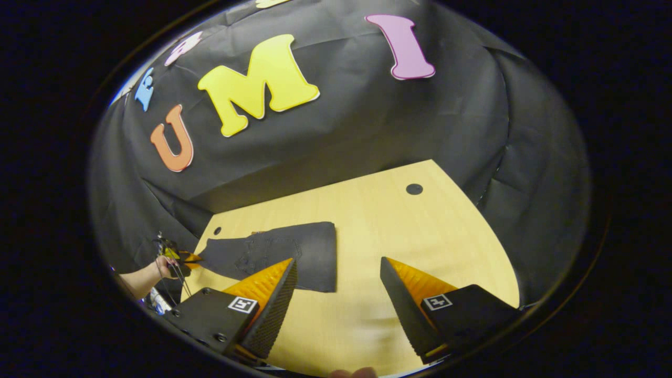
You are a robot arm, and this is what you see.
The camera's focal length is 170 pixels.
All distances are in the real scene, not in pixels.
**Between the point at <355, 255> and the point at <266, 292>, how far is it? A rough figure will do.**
~316 mm

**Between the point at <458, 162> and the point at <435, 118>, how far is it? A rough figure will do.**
~241 mm

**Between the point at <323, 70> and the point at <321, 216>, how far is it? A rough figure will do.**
~490 mm

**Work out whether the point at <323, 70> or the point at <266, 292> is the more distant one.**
The point at <323, 70>

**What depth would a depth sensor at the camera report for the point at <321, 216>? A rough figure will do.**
~520 mm

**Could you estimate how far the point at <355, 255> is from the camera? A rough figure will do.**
~373 mm

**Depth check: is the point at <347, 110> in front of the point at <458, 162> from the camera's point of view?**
Yes

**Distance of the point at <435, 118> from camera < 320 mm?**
No

